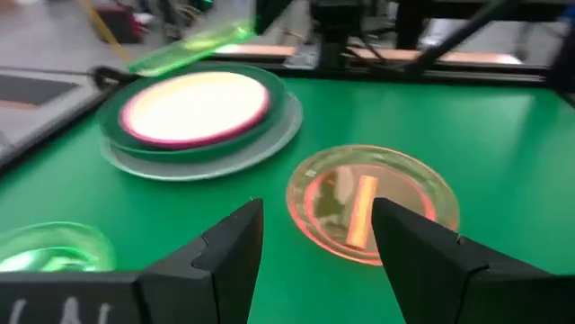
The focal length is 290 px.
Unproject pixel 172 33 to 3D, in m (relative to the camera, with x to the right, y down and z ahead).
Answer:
(-1.467, -1.648, 3.627)

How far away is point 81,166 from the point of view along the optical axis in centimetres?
35.8

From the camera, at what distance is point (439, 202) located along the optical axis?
277 mm

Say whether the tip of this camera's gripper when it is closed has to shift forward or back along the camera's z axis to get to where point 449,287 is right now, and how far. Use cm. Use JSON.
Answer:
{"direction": "back", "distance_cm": 4.7}

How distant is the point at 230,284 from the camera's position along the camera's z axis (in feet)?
0.227

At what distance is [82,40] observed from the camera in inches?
143.90

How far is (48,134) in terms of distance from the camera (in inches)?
15.72

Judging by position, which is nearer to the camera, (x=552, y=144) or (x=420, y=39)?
(x=552, y=144)

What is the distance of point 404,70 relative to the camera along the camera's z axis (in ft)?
1.626

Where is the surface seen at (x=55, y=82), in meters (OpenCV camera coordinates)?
(-2.215, -0.782, 2.718)

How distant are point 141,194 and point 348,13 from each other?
1.302 ft

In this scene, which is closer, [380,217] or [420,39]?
[380,217]

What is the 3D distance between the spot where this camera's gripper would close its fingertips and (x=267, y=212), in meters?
0.183

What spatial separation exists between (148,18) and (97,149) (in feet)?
13.392

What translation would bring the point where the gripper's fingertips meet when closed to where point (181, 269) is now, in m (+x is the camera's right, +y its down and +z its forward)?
(-0.032, 0.002, -0.051)

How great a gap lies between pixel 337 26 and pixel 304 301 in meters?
0.428

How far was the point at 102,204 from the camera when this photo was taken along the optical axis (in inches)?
12.08

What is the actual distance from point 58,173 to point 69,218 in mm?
92

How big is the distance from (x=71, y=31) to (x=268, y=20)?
16.161 ft

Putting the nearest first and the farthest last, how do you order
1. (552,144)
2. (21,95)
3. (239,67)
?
(552,144) < (239,67) < (21,95)

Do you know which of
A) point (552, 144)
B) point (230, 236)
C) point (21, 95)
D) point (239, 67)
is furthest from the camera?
point (21, 95)

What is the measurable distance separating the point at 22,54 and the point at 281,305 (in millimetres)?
4522

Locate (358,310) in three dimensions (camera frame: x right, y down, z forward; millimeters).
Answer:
(50, 105, 211)

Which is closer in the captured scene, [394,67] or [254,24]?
[254,24]

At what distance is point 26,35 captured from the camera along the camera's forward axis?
12.368 ft

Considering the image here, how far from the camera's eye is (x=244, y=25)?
26.9 cm

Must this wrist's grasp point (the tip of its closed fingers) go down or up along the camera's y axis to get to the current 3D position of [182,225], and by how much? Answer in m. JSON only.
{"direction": "down", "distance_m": 0.039}
